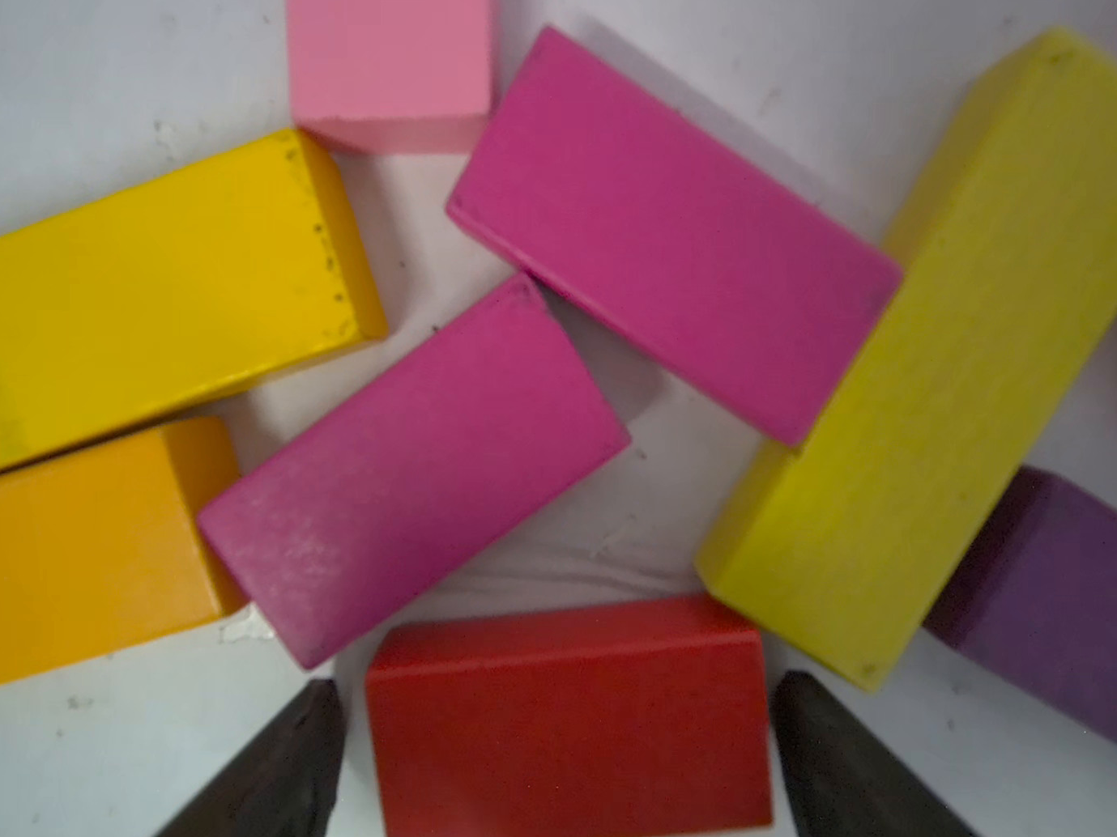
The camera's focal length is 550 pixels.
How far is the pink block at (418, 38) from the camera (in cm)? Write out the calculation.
Actual span ≈ 3.0 cm
Edges: (287, 38), (495, 38)
Span in the image = 495 - 287 = 208 px
Distance = focal length · actual span / span in the image = 550 · 3.0 / 208 = 7.9 cm
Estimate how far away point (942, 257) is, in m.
0.079
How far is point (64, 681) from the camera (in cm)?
10.1
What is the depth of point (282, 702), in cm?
10.1
